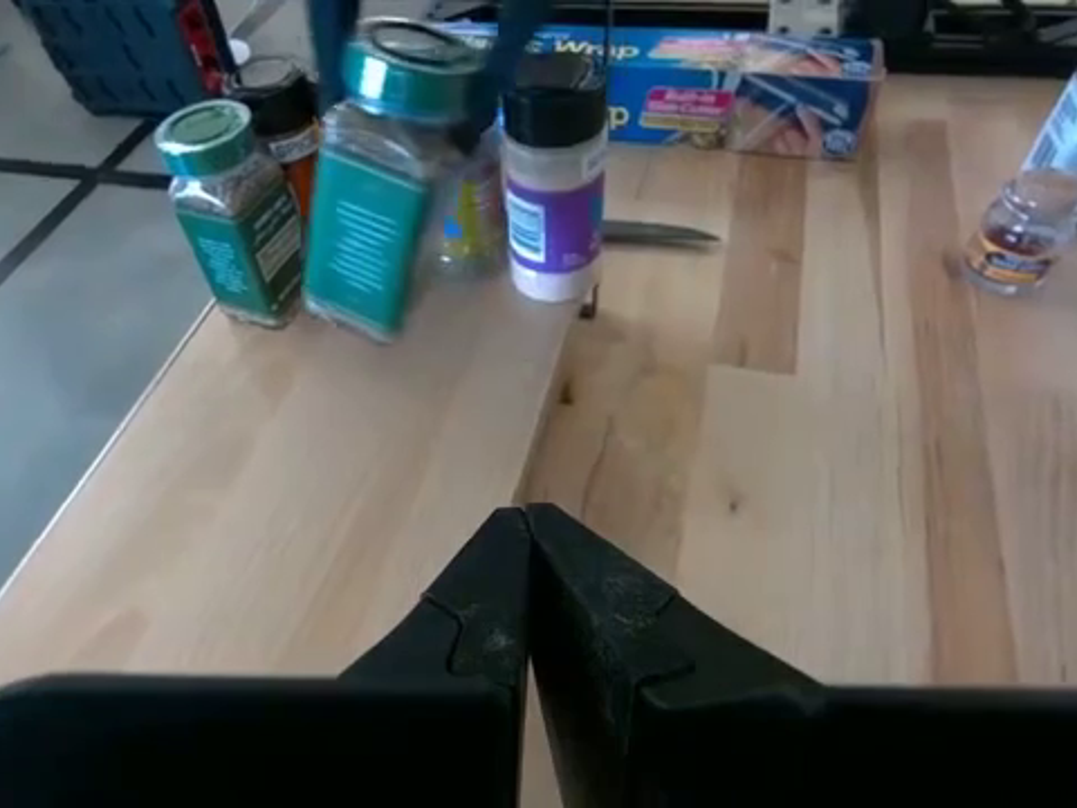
Relative to the green jar, is steering to the right a move toward or away from it?
Answer: away from
Suppose the green jar gets bumped rightward in the photo. Does that move it toward the centre?
Answer: yes
